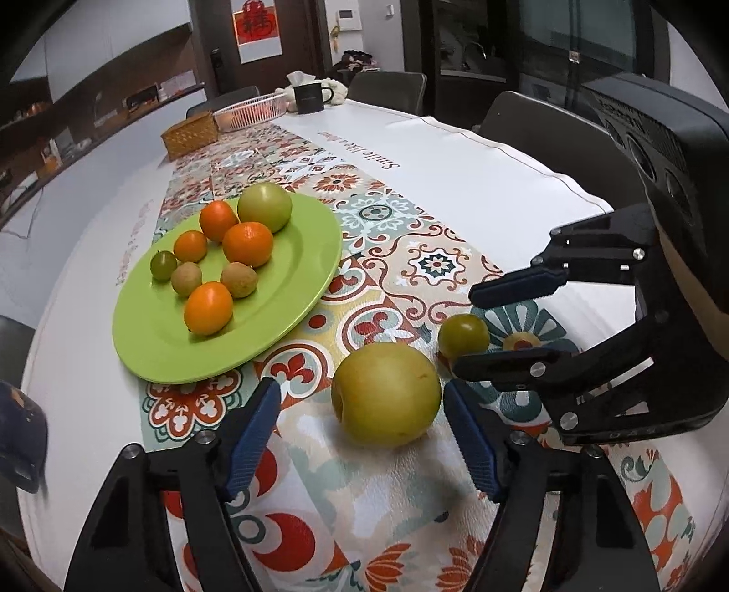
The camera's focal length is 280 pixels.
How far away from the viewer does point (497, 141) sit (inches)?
around 16.7 in

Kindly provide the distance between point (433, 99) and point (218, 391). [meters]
around 2.075 m

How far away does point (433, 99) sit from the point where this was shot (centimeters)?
around 147.4 cm

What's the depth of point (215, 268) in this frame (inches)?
around 8.7 in

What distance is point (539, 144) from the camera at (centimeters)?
around 36.4 cm

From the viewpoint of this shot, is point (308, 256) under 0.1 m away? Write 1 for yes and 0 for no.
0

